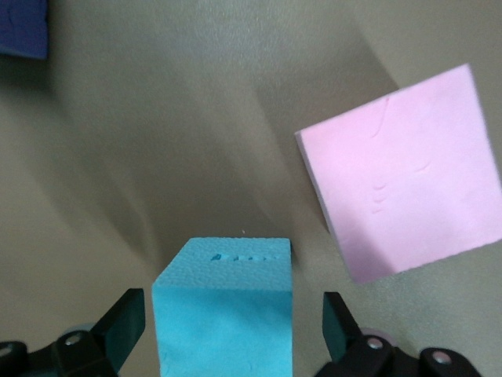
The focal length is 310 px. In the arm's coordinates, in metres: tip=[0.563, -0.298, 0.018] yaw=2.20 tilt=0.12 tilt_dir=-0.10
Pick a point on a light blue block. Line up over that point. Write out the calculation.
Light blue block: at (224, 302)
Spot straight below the gripper: (234, 307)
Gap right in the picture ≈ 0.002 m
Gap up in the picture ≈ 0.025 m
Picture right, in the arm's axes = (cos(yaw), sin(yaw)) = (cos(2.20), sin(2.20)) = (-0.589, 0.808)
Picture up, in the arm's axes = (-sin(yaw), cos(yaw)) = (-0.808, -0.589)
Move = gap right * picture right + gap up * picture up = 0.002 * (-0.589, 0.808) + 0.025 * (-0.808, -0.589) = (-0.021, -0.013) m
New position = tip + move = (0.563, -0.298) + (-0.021, -0.013) = (0.542, -0.311) m
Distance to move = sqrt((-0.021)^2 + (-0.013)^2) = 0.025 m
Lined up before moving (within 0.02 m)? 0.025 >= 0.02, so no
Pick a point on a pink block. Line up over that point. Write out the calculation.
Pink block: at (404, 192)
Spot straight below the gripper: (234, 307)
Gap right in the picture ≈ 0.069 m
Gap up in the picture ≈ 0.070 m
Picture right, in the arm's axes = (cos(yaw), sin(yaw)) = (cos(2.20), sin(2.20)) = (-0.589, 0.808)
Picture up, in the arm's axes = (-sin(yaw), cos(yaw)) = (-0.808, -0.589)
Move = gap right * picture right + gap up * picture up = 0.069 * (-0.589, 0.808) + 0.070 * (-0.808, -0.589) = (-0.097, 0.015) m
New position = tip + move = (0.563, -0.298) + (-0.097, 0.015) = (0.466, -0.283) m
Distance to move = sqrt((-0.097)^2 + 0.015^2) = 0.098 m
Lined up before moving (within 0.02 m)? 0.098 >= 0.02, so no
